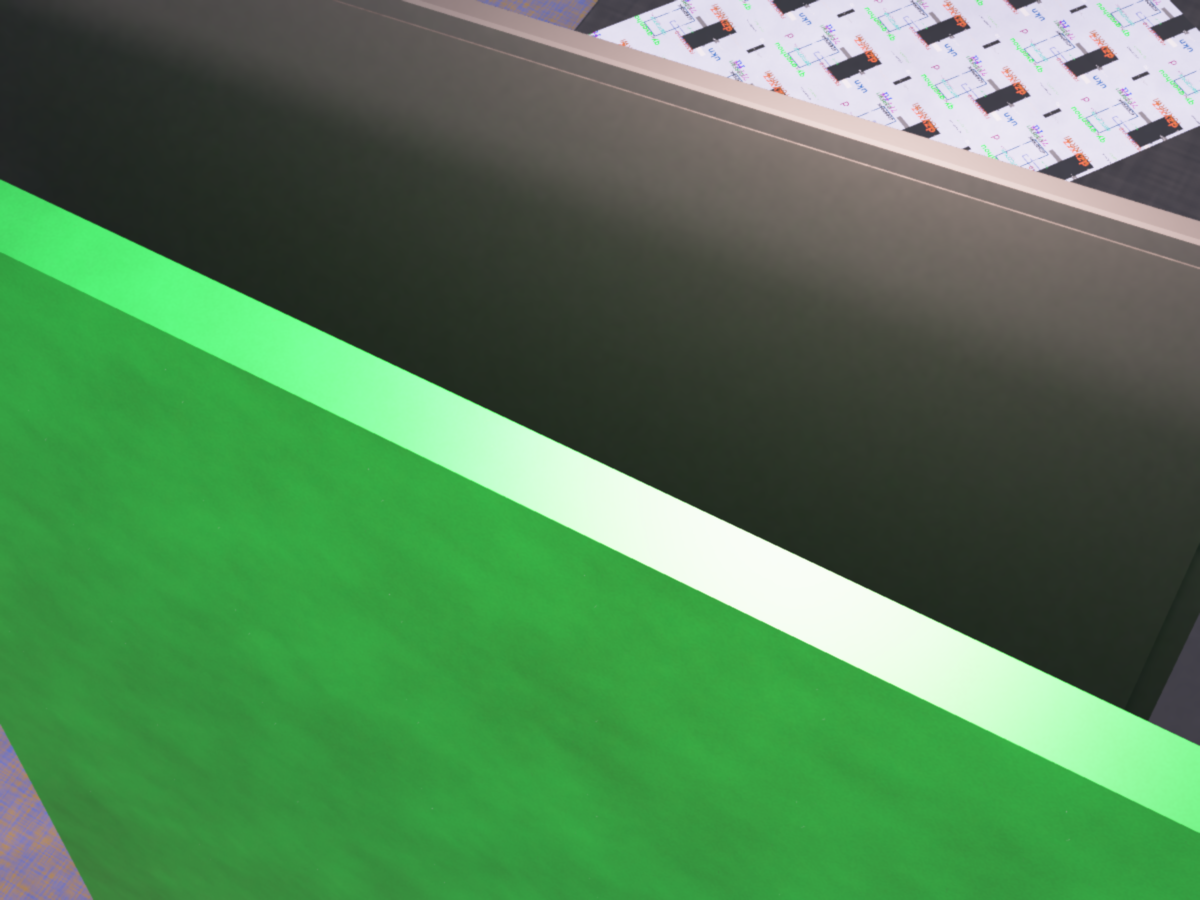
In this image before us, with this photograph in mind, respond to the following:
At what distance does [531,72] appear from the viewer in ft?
1.932

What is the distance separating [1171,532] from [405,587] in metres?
0.235

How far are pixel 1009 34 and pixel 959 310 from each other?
1.923 ft

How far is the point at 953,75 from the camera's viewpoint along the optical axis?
1.120m

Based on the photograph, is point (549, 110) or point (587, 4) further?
point (587, 4)

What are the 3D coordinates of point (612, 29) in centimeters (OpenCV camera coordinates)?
(0.7, -22.9, 114.0)

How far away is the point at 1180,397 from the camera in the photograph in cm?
58.6

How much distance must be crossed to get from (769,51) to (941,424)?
532mm

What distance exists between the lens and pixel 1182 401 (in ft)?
1.926

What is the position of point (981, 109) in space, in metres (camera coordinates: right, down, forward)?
(0.202, -0.180, 1.107)

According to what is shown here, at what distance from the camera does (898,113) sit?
1105 mm

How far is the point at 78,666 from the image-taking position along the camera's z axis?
79.4 cm

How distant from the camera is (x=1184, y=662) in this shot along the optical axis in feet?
3.010

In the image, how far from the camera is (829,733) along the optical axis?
51.7 centimetres

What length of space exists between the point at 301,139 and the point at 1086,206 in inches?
9.86

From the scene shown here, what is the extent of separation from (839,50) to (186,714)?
555 millimetres

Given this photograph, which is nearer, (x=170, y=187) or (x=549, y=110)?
(x=549, y=110)

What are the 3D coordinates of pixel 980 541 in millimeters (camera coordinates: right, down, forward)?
(124, 30, 681)

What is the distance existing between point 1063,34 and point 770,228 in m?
0.597

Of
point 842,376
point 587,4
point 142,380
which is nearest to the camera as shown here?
point 142,380

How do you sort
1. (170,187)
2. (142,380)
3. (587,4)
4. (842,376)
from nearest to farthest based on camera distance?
(142,380)
(842,376)
(170,187)
(587,4)

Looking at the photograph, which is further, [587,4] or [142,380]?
[587,4]

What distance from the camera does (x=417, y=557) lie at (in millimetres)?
564
